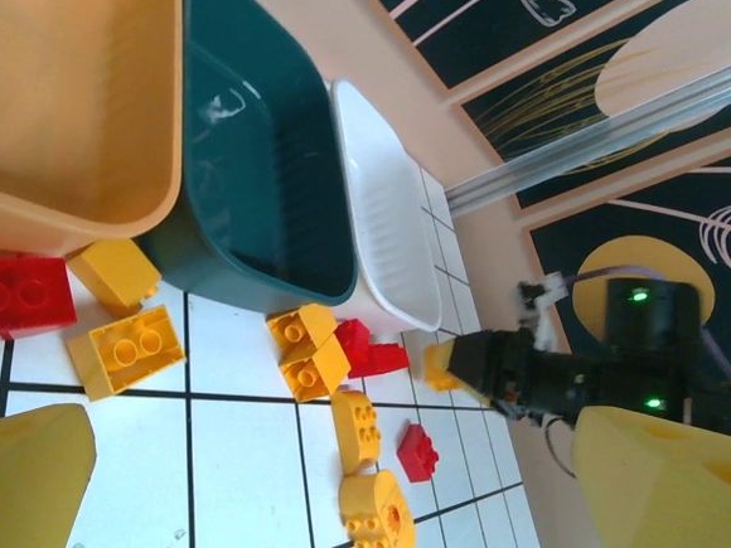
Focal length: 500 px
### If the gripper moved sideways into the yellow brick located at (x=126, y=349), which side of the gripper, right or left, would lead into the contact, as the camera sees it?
Left.

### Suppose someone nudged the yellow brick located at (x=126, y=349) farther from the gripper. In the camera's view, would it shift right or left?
Left.

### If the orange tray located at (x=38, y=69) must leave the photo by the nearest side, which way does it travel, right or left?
Left.

